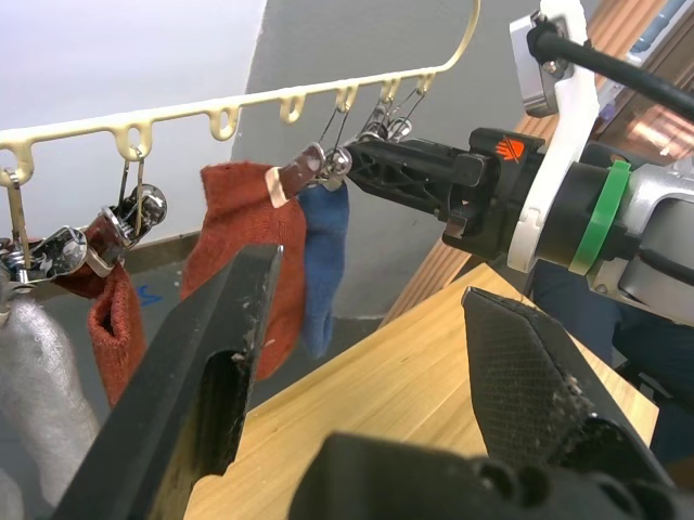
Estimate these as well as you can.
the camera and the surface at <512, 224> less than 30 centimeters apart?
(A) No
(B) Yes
(B)
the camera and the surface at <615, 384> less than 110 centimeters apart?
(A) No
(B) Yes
(B)
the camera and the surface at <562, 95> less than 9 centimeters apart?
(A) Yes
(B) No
(B)
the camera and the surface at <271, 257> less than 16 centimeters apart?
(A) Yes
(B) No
(A)
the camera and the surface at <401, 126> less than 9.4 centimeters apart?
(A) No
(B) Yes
(A)
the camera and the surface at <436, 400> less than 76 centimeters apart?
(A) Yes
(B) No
(A)
